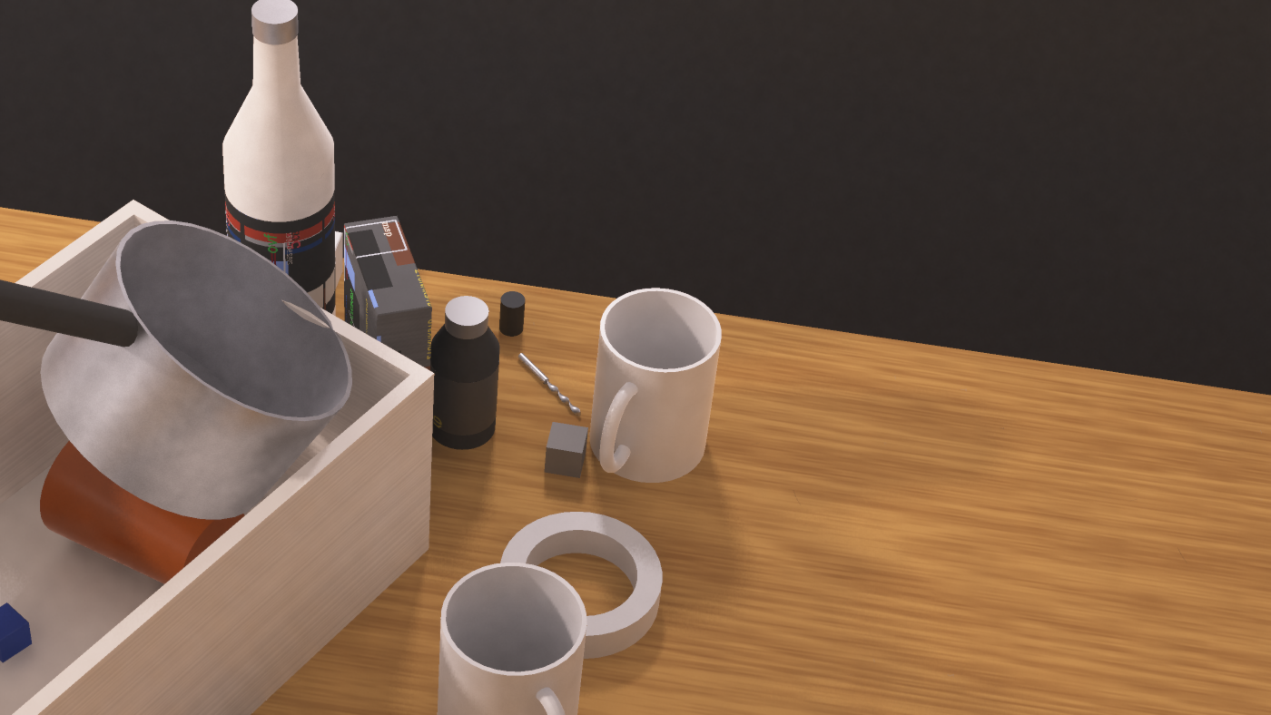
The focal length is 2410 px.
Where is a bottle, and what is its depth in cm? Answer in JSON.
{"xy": [282, 162], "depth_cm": 162.7}
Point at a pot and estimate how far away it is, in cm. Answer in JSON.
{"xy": [212, 337], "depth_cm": 159.2}
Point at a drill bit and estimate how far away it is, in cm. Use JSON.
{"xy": [546, 382], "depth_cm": 177.2}
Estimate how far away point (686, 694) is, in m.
1.582
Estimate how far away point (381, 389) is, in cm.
156.1
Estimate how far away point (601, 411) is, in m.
1.695
